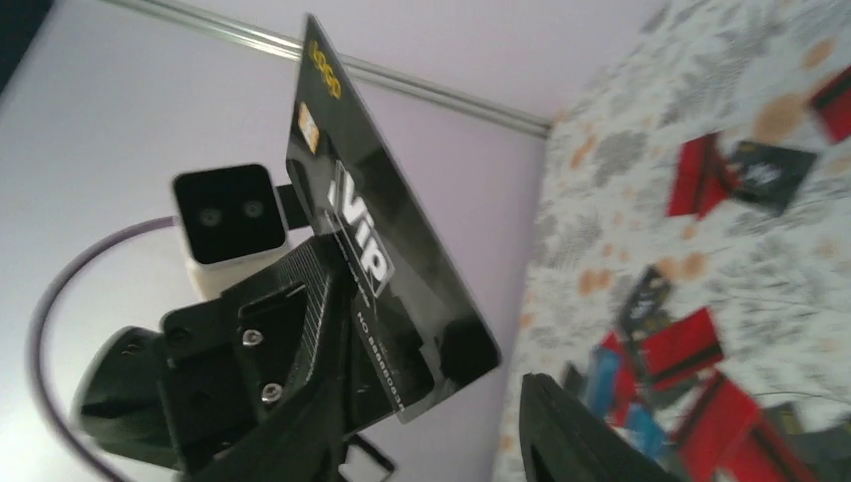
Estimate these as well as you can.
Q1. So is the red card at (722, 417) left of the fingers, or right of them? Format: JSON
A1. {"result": "right"}

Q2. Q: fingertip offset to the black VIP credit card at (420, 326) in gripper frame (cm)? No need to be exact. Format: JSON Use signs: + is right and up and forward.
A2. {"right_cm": 0, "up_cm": 2, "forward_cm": 0}

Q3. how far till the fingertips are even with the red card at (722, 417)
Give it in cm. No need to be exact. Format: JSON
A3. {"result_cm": 19}

